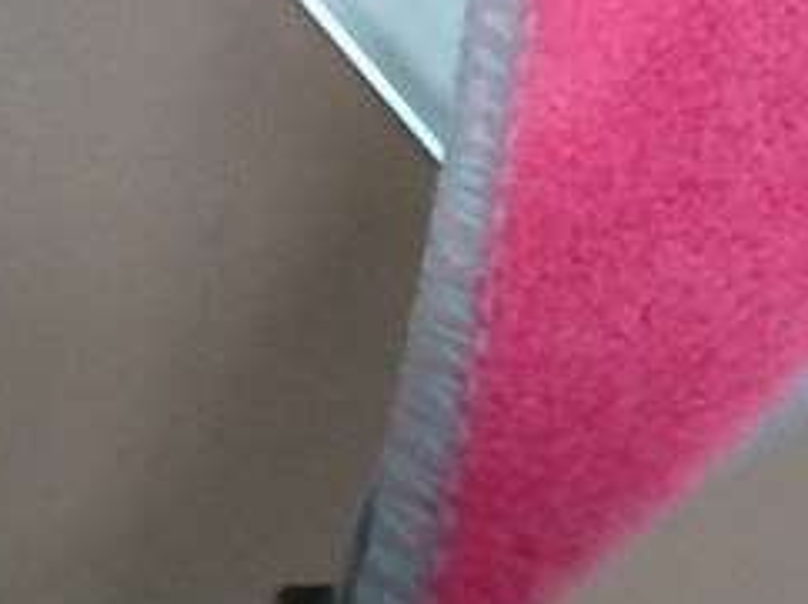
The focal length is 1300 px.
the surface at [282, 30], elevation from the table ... 0.000 metres
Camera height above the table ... 0.257 metres
